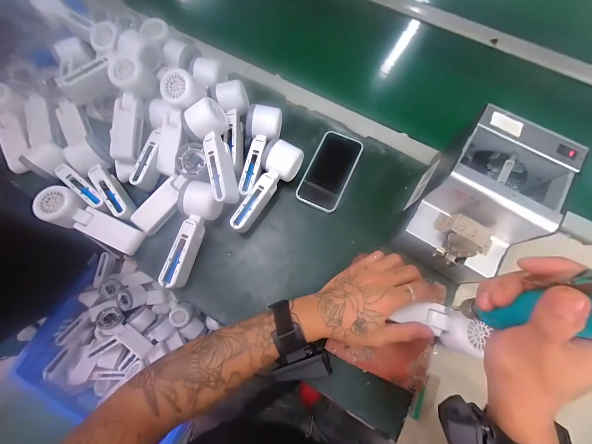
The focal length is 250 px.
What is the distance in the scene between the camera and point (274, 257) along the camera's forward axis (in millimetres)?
406

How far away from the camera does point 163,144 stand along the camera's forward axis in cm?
41.8

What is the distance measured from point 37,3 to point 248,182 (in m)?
0.49

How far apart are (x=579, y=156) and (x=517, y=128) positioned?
0.07 meters

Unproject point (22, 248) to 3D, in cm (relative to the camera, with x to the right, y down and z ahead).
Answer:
(-58.2, 5.6, 54.2)

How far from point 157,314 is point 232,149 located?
54.6cm

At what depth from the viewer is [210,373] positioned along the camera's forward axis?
0.969 feet

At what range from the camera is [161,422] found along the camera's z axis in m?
0.28

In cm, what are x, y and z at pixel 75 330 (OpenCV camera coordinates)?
(-59.7, 29.6, 69.2)

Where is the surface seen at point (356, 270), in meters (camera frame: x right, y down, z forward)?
(0.080, 0.063, 0.335)

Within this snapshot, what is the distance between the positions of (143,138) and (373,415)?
21.42 inches

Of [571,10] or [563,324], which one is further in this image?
[571,10]

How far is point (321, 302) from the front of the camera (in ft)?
1.05

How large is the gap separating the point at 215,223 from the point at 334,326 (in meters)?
0.24

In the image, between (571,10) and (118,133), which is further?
(571,10)

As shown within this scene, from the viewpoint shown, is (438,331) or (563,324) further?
(438,331)

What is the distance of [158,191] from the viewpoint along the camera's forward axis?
0.40 m

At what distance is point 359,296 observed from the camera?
0.30 meters

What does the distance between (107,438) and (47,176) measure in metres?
0.38

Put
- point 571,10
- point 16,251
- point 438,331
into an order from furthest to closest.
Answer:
point 571,10 → point 16,251 → point 438,331

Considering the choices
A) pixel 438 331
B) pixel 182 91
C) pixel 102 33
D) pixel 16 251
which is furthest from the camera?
pixel 16 251

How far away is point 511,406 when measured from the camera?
21.0 centimetres

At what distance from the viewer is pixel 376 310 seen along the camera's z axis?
29.3cm
